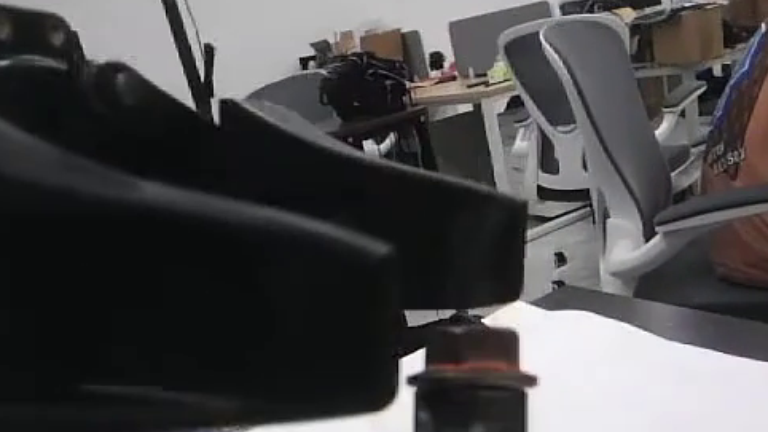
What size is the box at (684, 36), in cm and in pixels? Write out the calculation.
Physical span ≈ 28.6 cm
Endpoints: (651, 41), (722, 32)
Apparent span = √((722 - 651)² + (41 - 32)²) = 72 px
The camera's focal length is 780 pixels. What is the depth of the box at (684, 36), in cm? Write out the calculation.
Depth = focal length · physical span / apparent span = 780 · 28.6 / 72 = 309.8 cm
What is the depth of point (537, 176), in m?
2.95
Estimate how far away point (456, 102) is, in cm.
352.3
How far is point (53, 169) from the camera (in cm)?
9.6
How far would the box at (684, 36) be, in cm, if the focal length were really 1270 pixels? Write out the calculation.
Depth = focal length · physical span / apparent span = 1270 · 28.6 / 72 = 504.5 cm
